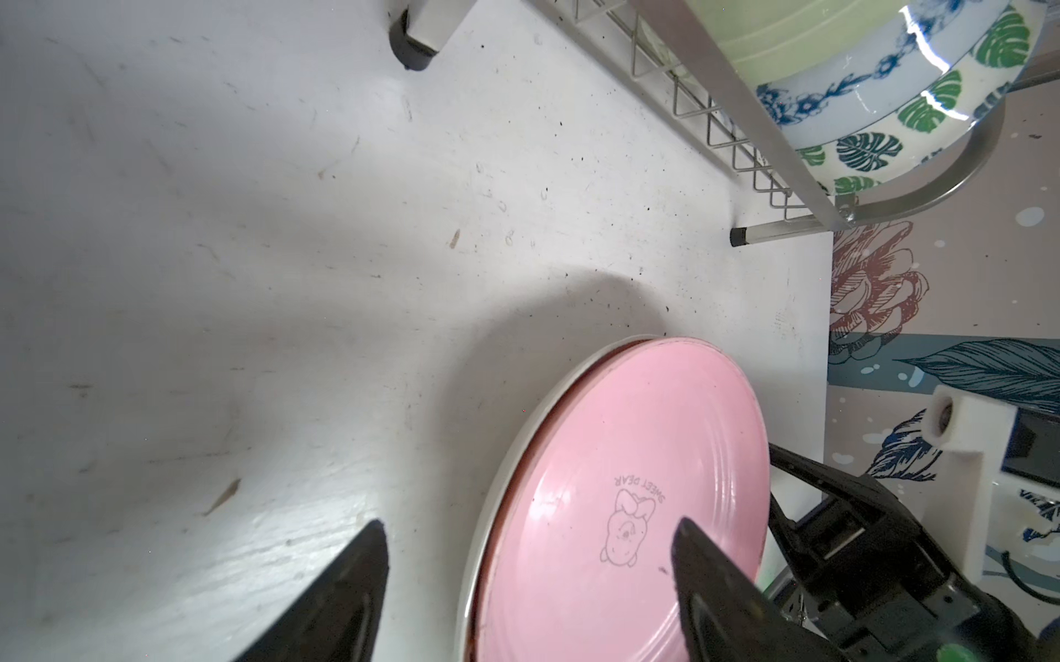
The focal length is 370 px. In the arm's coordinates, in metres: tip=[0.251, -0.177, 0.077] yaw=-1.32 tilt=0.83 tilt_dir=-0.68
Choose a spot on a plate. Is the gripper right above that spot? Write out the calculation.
Plate: pixel (649, 449)
Spot straight below the gripper: (408, 462)
Offset right in the image ≈ 0.120 m
Offset up in the image ≈ -0.013 m (measured in the arm's xy plane; from this camera angle, the point appears above the landing spot)
Image right, in the arm's axes = (cos(yaw), sin(yaw)) = (cos(-1.32), sin(-1.32)) = (0.248, -0.969)
Image up, in the arm's axes = (-sin(yaw), cos(yaw)) = (0.969, 0.248)
Move = offset right × image right + offset up × image up = 0.120 × (0.248, -0.969) + (-0.013) × (0.969, 0.248) = (0.017, -0.120) m
Goal = tip + move = (0.251, -0.177) + (0.017, -0.120) = (0.268, -0.297) m
Length of the move = √(0.017² + (-0.120)²) = 0.121 m
Lined up (within 0.02 m)? 0.121 ≥ 0.02, so no
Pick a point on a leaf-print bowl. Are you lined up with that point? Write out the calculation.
Leaf-print bowl: pixel (874, 155)
Spot straight below the gripper: (408, 462)
Offset right in the image ≈ 0.195 m
Offset up in the image ≈ 0.130 m
Image right, in the arm's axes = (cos(yaw), sin(yaw)) = (cos(-1.32), sin(-1.32)) = (0.248, -0.969)
Image up, in the arm's axes = (-sin(yaw), cos(yaw)) = (0.969, 0.248)
Move = offset right × image right + offset up × image up = 0.195 × (0.248, -0.969) + 0.130 × (0.969, 0.248) = (0.174, -0.157) m
Goal = tip + move = (0.251, -0.177) + (0.174, -0.157) = (0.425, -0.334) m
Length of the move = √(0.174² + (-0.157)²) = 0.234 m
Lined up (within 0.02 m)? 0.234 ≥ 0.02, so no
